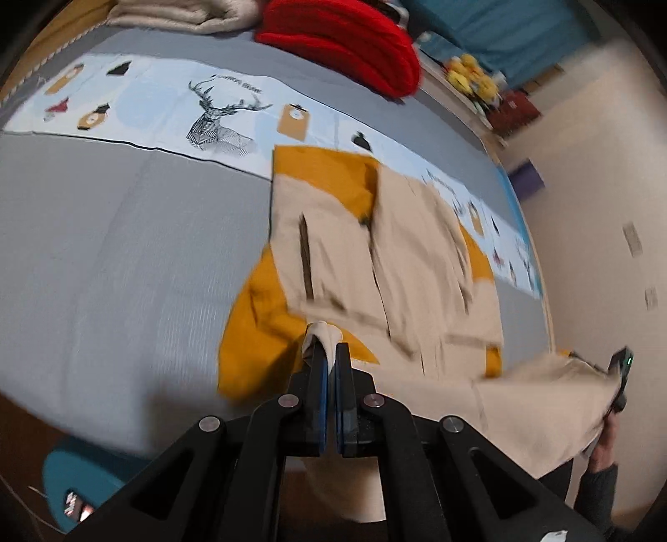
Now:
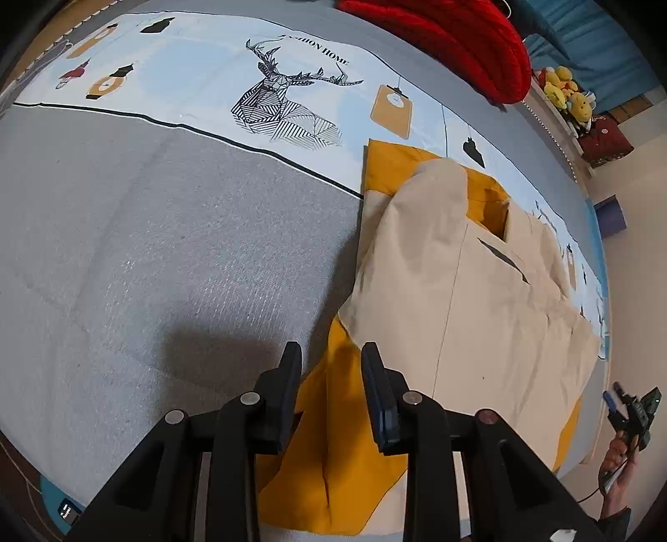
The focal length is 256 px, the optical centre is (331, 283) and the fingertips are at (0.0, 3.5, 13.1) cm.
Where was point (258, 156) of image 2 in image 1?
[207, 164]
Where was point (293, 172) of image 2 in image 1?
[229, 173]
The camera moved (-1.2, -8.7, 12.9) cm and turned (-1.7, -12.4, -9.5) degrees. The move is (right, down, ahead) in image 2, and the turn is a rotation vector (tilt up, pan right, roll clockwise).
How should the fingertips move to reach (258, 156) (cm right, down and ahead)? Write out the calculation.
Same point in image 1: (207, 164)
Lens distortion: too large to triangulate
Estimated depth ≈ 20.2 cm
Right of the camera ≈ -6.5 cm
Down from the camera ≈ -11.3 cm
From the fingertips = (right, down, depth) - fingertips = (-6.5, -11.3, 20.2) - (0.0, 3.5, 13.1) = (-6.5, -14.8, 7.1) cm
Between the fingers? no
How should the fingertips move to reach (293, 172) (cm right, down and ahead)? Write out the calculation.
Same point in image 1: (229, 173)
Lens distortion: too large to triangulate
Estimated depth ≈ 21.1 cm
Right of the camera ≈ -3.4 cm
Down from the camera ≈ -9.8 cm
From the fingertips = (right, down, depth) - fingertips = (-3.4, -9.8, 21.1) - (0.0, 3.5, 13.1) = (-3.4, -13.3, 8.0) cm
Between the fingers? no
